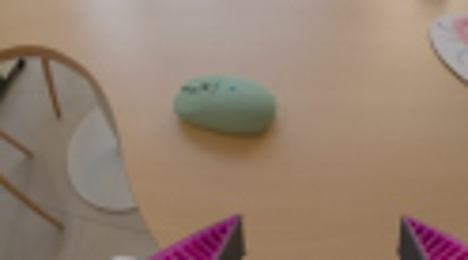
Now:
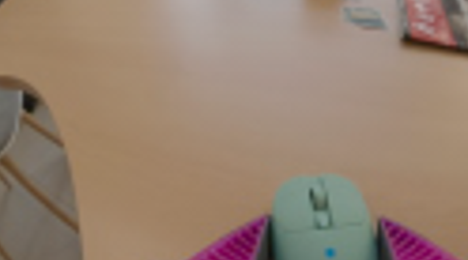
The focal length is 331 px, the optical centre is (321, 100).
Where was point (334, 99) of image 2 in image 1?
[253, 15]
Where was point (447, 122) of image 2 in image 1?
[323, 19]
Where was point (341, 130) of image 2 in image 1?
[259, 27]
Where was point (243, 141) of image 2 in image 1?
[203, 39]
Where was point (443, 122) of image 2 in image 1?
[321, 19]
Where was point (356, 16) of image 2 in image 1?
out of view
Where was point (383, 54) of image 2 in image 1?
out of view
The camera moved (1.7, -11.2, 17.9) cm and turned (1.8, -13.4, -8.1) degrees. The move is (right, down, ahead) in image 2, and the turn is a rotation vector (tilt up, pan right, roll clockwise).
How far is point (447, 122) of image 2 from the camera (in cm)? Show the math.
Match in image 1: (323, 19)
Lens distortion: too large to triangulate
Depth ≈ 27.2 cm
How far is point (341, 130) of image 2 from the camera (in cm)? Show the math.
Match in image 1: (259, 27)
Lens distortion: small
Without the rotation = (259, 27) rotated by (-1.8, 13.4, 8.1) degrees = (347, 36)
Shift in y = 36 - 130 = -94 px
Pixels from centre = 36 - 100 = -64 px
Depth = (focal length · move down - pixels from centre · move ahead) / shift = (331 · (-11.2) - (-64) · 17.9) / (-94) = (-3707.2 - (-1145.6)) / (-94) = -2561.6 / (-94) = 27.3 cm
